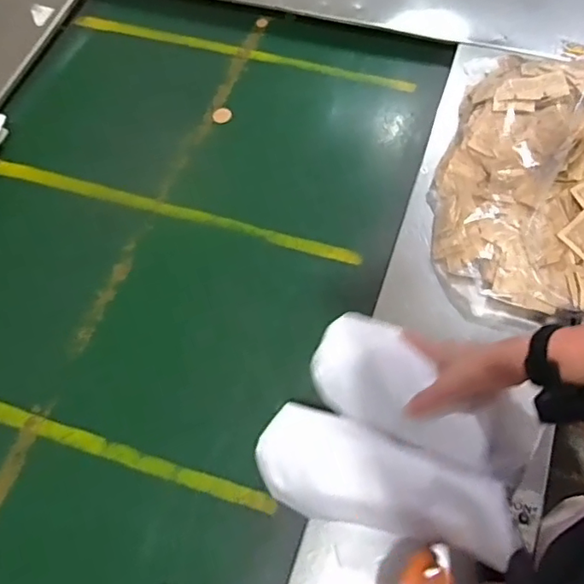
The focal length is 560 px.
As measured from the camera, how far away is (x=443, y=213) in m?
0.813

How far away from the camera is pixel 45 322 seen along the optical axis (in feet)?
3.892

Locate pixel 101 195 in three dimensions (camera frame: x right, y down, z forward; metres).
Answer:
(-0.322, -0.177, 1.052)

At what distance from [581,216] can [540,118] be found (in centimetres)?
18.1

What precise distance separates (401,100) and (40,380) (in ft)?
2.783

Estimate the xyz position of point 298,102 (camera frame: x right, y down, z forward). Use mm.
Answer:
(15, -356, 1028)

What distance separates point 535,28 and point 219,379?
2.879ft

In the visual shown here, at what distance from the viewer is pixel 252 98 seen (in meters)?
1.045

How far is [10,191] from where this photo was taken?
1102mm

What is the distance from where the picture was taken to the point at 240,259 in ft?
3.020

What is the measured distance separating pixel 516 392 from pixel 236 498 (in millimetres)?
389

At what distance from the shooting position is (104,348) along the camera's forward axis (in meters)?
0.931

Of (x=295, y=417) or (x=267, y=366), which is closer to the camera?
(x=295, y=417)

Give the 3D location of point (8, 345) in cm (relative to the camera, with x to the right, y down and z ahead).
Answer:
(-49.4, 8.3, 116.2)

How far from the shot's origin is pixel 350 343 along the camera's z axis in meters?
0.693

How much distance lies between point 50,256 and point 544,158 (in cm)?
91.0

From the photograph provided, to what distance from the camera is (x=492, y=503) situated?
0.582 m

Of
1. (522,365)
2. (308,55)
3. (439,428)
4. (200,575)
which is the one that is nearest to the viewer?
(522,365)

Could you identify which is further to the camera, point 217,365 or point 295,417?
point 217,365

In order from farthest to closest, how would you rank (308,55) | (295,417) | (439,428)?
(308,55)
(295,417)
(439,428)

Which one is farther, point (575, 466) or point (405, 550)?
point (575, 466)

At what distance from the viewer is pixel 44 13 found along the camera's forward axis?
3.871 ft

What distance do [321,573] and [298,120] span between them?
0.709 m
